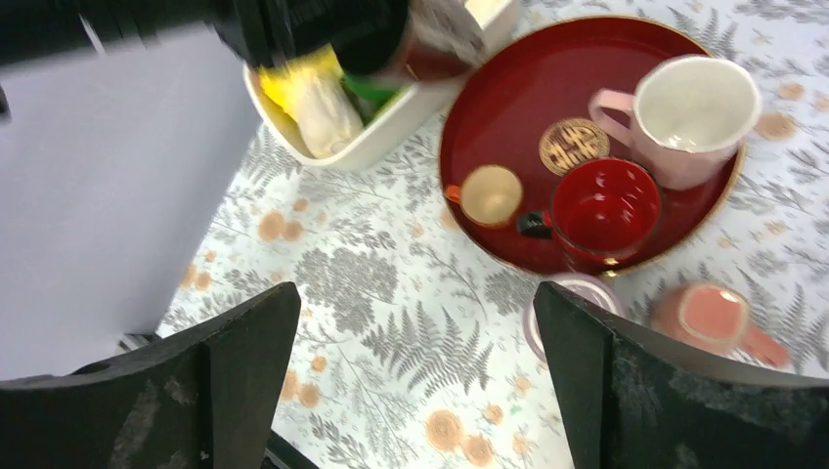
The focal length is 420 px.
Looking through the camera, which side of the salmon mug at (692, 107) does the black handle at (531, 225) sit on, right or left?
left
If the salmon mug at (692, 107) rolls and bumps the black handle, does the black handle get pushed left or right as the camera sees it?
left
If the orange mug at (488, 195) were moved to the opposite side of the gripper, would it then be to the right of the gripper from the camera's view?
no
